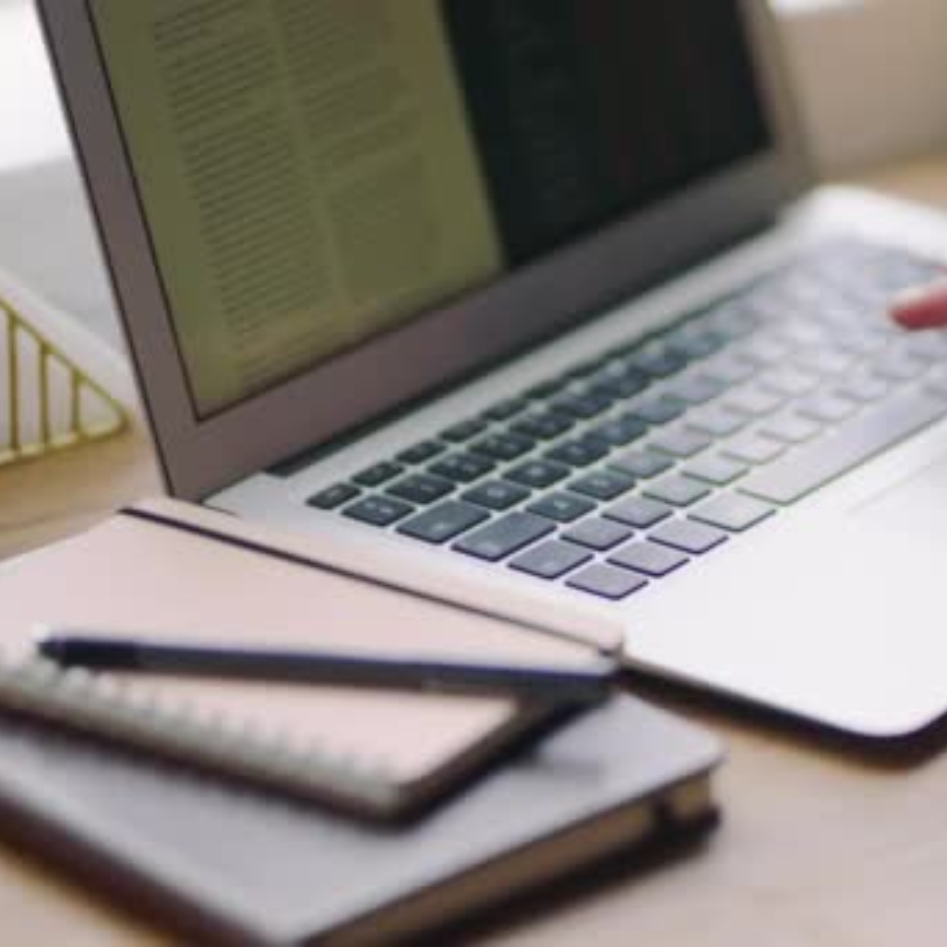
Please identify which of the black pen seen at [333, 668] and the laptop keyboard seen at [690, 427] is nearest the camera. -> black pen
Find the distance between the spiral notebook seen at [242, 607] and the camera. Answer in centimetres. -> 78.6
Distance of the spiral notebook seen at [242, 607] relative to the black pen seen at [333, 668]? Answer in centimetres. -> 4.2
